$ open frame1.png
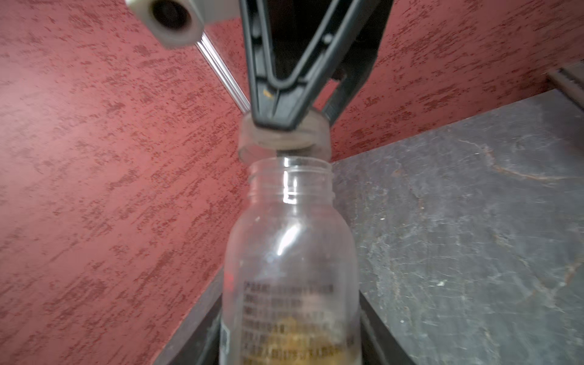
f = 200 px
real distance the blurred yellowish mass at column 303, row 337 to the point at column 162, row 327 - 599 mm
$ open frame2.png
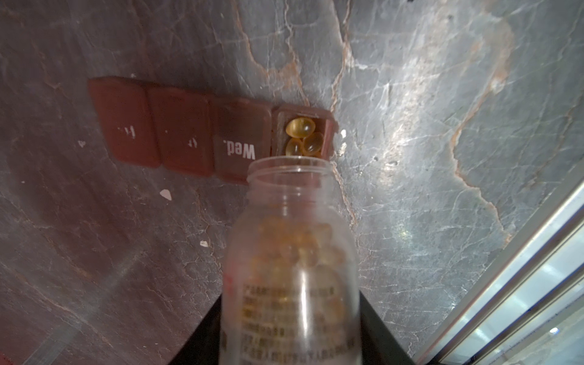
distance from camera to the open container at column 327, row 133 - 93 mm
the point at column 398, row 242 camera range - 143 mm
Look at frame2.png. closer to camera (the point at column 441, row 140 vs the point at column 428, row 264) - the point at column 441, row 140
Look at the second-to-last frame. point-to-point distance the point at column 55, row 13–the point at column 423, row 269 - 842 mm
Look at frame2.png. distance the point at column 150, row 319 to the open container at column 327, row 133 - 305 mm
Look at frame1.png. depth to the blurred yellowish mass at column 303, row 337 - 55 mm
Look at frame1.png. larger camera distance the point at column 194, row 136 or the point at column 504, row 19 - the point at column 194, row 136
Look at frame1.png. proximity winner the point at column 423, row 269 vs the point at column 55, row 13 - the point at column 423, row 269
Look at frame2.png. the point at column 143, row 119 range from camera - 97 mm
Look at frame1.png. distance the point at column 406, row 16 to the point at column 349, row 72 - 492 mm
